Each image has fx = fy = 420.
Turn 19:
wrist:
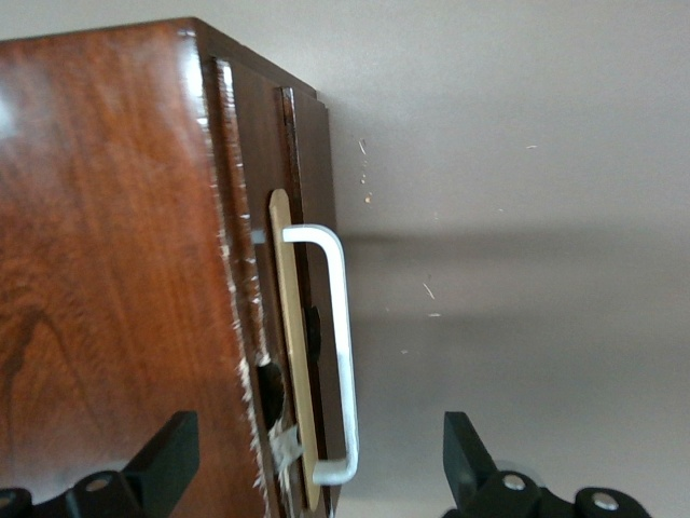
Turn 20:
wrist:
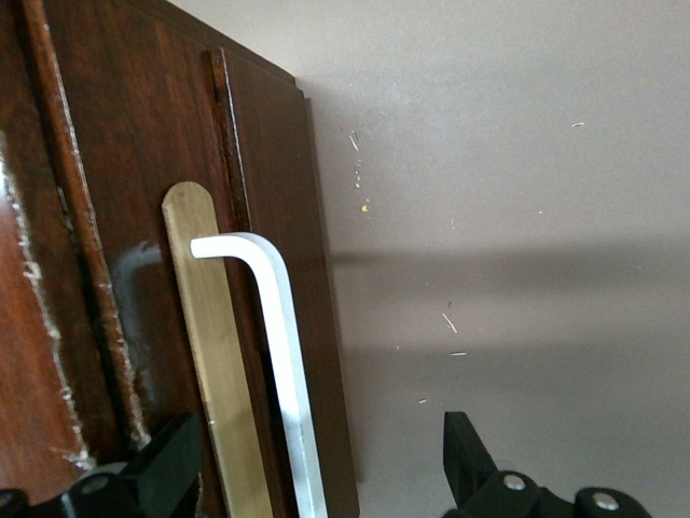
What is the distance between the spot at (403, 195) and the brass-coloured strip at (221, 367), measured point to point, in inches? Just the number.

6.8

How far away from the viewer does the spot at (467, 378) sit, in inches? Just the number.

11.9

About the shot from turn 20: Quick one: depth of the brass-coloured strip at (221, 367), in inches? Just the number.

6.4

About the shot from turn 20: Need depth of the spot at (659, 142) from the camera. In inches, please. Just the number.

9.5

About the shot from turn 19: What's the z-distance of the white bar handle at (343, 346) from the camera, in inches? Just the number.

9.3

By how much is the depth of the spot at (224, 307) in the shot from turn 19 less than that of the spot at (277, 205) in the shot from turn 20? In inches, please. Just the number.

1.6

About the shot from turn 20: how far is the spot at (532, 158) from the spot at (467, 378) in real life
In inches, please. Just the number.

6.2

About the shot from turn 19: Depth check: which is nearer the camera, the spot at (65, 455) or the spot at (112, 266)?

spot at (112, 266)

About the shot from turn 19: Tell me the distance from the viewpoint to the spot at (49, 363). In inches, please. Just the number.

8.1

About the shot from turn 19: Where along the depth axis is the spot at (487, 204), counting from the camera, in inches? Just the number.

14.0

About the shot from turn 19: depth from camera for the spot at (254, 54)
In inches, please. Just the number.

8.2

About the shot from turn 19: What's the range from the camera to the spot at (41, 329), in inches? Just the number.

7.9

